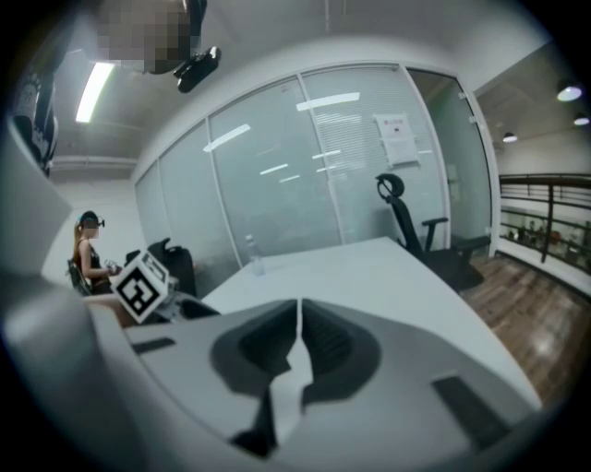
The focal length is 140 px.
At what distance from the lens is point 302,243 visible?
124.1cm

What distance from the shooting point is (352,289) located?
0.44 meters

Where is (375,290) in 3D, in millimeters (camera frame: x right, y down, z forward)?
(244, 188, 397)

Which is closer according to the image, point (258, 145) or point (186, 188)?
point (258, 145)

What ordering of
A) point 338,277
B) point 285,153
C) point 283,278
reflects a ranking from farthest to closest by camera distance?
point 285,153 → point 283,278 → point 338,277

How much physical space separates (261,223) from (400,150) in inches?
54.86

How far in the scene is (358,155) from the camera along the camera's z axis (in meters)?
1.00

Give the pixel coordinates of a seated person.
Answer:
(88,251)

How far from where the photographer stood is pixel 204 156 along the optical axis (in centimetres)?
123.2

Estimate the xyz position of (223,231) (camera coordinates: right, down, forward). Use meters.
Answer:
(-0.825, -0.012, 1.375)

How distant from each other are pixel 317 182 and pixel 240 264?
44.81 inches

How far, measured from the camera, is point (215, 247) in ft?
4.73

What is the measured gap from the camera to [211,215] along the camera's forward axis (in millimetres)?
1362

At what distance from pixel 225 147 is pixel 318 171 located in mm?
973

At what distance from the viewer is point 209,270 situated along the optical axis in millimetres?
1544

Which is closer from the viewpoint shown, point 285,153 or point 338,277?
point 338,277

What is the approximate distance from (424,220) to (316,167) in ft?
3.53

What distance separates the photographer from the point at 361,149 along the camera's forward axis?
0.98 metres
